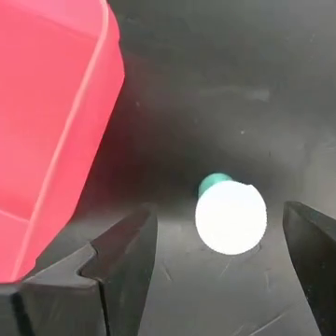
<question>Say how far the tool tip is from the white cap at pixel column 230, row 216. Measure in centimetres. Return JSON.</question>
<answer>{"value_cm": 0.6}</answer>
